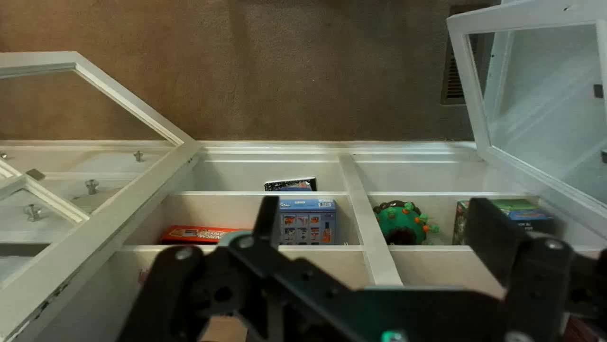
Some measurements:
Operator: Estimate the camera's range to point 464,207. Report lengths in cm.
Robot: The distance from the camera to point 464,207 is 95.4 cm.
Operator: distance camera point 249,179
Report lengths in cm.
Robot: The distance from the camera to point 249,179 is 126.1 cm.
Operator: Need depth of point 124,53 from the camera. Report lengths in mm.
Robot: In this image, the depth of point 124,53 is roughly 1247 mm.
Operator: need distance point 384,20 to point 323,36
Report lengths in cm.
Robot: The estimated distance from point 323,36 to point 384,20 is 21.3 cm.
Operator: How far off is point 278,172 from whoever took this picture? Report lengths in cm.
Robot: The distance from the camera to point 278,172 is 125.8 cm.
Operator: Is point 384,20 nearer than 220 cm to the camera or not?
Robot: yes
